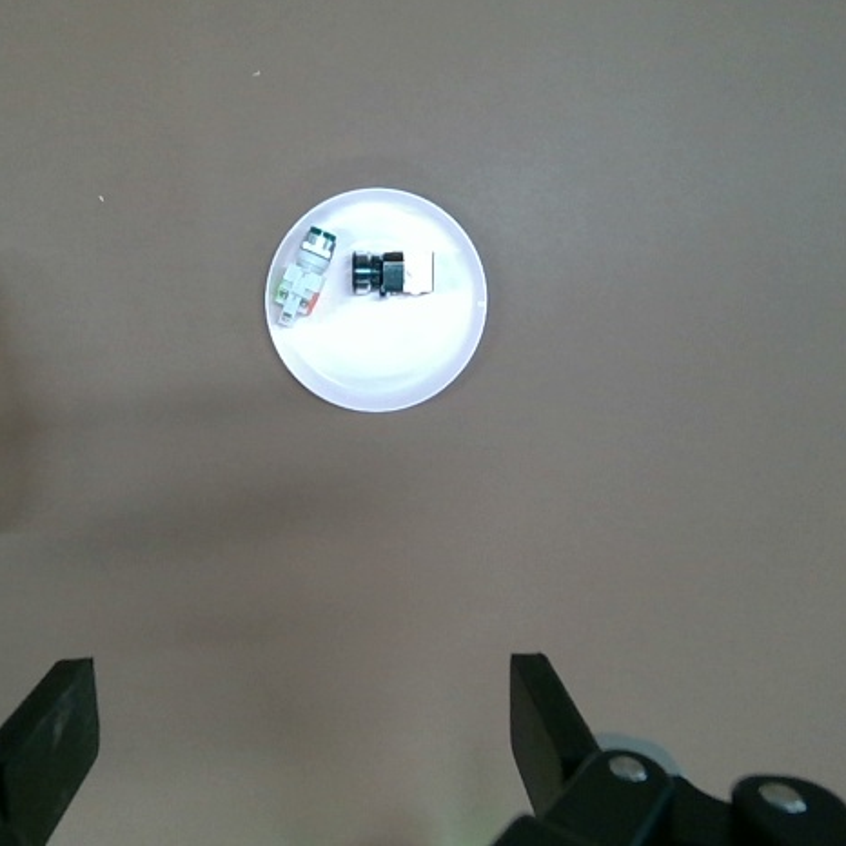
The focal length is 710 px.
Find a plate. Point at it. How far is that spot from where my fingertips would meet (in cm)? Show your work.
Where the fingertips would meet: at (302, 669), depth ≈ 16.4 cm
Plate: at (374, 354), depth ≈ 61.0 cm
Forward = object depth − fingertip depth = 61.0 − 16.4 = 44.6 cm
Right of the fingertips ≈ 3.3 cm
Down from the fingertips ≈ -11.0 cm
Distance = √(forward² + right² + down²) = √(44.6² + 3.3² + (-11.0)²) = 46.1 cm
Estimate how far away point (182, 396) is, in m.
0.625
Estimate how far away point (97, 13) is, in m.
0.573
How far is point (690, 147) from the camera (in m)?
0.571
